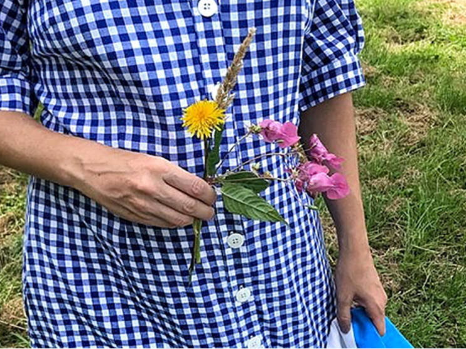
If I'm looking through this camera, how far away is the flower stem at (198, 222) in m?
1.18
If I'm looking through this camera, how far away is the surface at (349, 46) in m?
1.34
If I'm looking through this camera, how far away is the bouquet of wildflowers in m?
1.15
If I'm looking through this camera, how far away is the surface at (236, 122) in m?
1.24
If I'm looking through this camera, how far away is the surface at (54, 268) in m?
1.30
